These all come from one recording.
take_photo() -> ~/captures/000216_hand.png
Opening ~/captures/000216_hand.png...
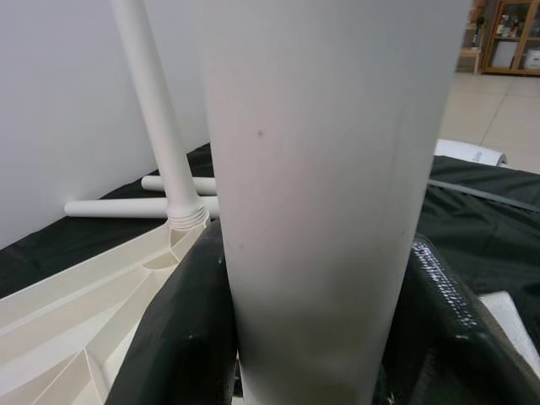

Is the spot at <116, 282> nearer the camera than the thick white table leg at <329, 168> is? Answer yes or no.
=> No
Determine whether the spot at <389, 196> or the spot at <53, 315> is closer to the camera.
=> spot at <389, 196>
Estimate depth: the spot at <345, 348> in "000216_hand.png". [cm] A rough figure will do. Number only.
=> 6
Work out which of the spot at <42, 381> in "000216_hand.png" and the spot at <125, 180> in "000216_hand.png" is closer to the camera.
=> spot at <42, 381> in "000216_hand.png"
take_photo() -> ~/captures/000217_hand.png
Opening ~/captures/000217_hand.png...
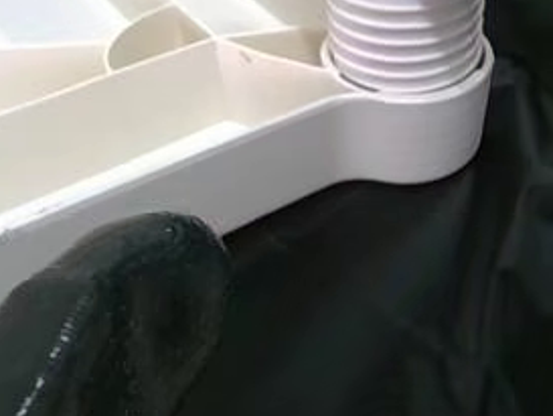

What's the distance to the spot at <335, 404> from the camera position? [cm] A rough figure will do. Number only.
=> 18
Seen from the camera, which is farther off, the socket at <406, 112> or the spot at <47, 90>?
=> spot at <47, 90>
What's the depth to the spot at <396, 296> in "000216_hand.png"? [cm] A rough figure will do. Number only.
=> 6
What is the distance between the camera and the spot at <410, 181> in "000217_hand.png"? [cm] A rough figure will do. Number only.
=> 23
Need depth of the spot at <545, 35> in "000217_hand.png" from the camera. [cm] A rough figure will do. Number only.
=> 28
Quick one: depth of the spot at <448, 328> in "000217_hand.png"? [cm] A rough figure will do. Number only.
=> 20
